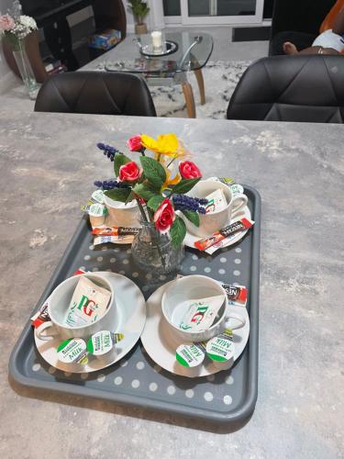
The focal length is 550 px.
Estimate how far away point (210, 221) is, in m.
0.85
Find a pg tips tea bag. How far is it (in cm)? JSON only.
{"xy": [87, 303], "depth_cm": 74.9}
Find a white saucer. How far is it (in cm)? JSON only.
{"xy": [125, 326], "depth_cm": 75.1}
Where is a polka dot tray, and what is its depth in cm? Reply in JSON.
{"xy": [138, 364], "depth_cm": 72.0}
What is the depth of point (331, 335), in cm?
73.5
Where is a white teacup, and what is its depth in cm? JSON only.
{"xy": [195, 293], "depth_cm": 76.4}
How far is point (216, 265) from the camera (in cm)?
83.5
